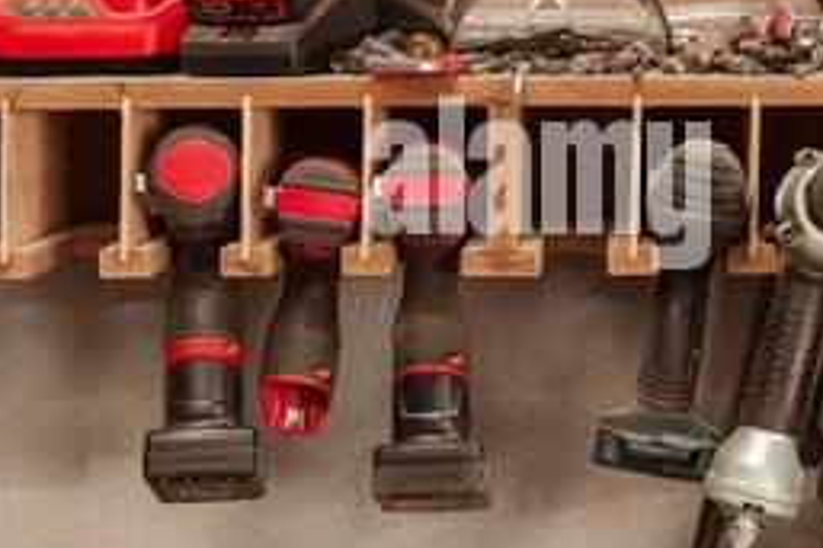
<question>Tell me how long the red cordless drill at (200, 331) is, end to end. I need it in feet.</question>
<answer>about 0.7 feet</answer>
